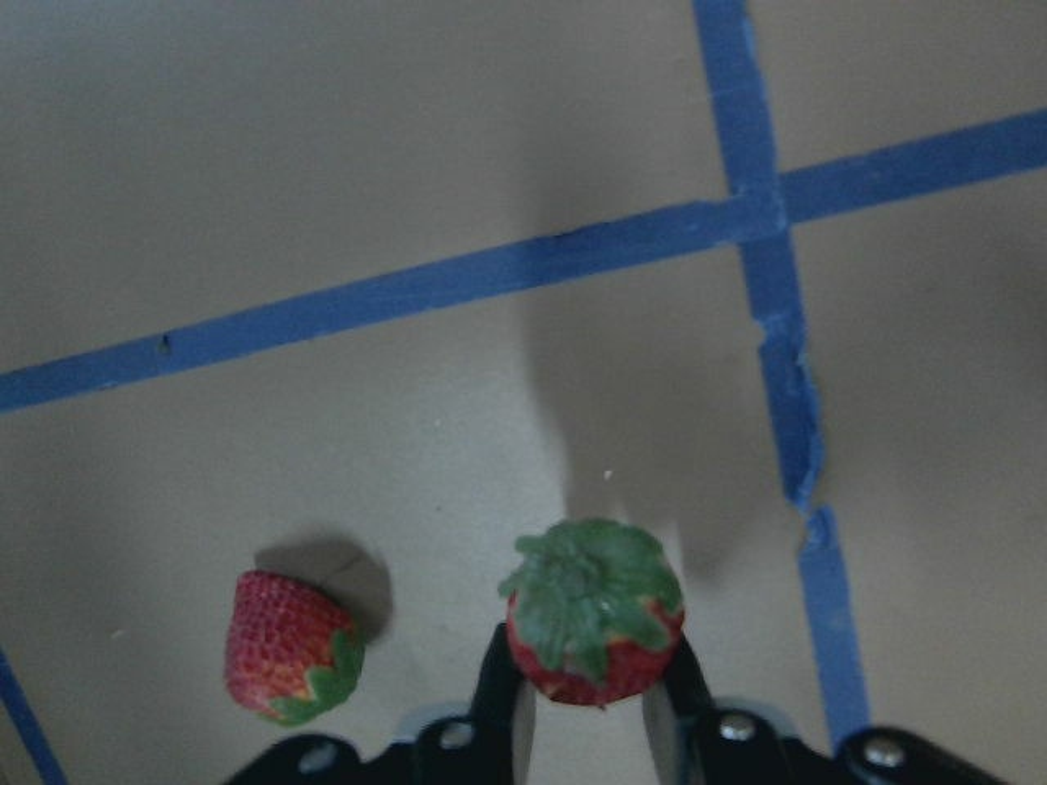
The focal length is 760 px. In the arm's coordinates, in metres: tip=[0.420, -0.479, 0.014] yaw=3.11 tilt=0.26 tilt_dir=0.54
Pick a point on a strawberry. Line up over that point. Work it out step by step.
Strawberry: at (593, 615)
Where the gripper would land: (595, 621)
Gap right in the picture ≈ 0.005 m
Gap up in the picture ≈ 0.025 m
Picture right, in the arm's axes = (cos(yaw), sin(yaw)) = (cos(3.11), sin(3.11)) = (-1.000, 0.032)
Picture up, in the arm's axes = (-sin(yaw), cos(yaw)) = (-0.032, -1.000)
Move = gap right * picture right + gap up * picture up = 0.005 * (-1.000, 0.032) + 0.025 * (-0.032, -1.000) = (-0.006, -0.025) m
New position = tip + move = (0.420, -0.479) + (-0.006, -0.025) = (0.414, -0.504) m
Distance to move = sqrt((-0.006)^2 + (-0.025)^2) = 0.026 m
Lined up before moving (within 0.02 m)? 0.026 >= 0.02, so no
